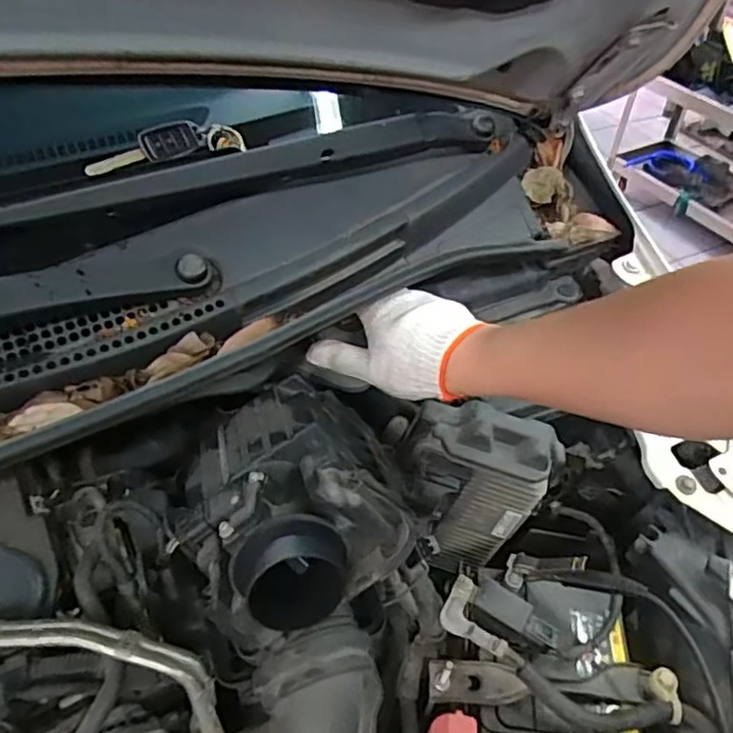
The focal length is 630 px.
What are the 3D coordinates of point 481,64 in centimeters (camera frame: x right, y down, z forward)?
(8.9, -23.6, 49.4)

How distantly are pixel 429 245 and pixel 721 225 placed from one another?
2241 mm

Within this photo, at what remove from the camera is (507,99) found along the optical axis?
23.13 inches

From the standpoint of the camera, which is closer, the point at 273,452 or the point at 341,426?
the point at 273,452

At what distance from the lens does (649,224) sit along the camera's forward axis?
2513mm

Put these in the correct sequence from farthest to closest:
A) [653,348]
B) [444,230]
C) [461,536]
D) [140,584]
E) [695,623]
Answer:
[461,536], [444,230], [695,623], [140,584], [653,348]

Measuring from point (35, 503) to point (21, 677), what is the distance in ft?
0.46

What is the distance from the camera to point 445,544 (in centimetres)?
66.4

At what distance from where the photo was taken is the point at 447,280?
62.4cm

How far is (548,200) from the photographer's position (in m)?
0.66

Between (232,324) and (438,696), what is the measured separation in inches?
12.67

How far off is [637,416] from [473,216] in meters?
0.30

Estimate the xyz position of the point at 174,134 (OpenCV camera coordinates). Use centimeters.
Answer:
(-15.7, -19.0, 51.9)

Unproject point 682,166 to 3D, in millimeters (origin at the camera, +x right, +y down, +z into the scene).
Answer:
(1284, -815, 2575)

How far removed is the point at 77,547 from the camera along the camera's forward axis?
512 millimetres

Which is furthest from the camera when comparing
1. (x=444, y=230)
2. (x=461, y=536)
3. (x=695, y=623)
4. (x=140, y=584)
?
(x=461, y=536)

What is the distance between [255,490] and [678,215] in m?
2.51

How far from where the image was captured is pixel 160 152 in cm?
51.4

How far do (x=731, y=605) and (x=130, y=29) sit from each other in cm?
56.6

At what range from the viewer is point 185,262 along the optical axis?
1.586ft

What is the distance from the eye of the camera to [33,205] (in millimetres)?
454

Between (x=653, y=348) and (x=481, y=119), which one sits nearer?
(x=653, y=348)

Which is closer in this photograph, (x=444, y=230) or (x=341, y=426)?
(x=341, y=426)
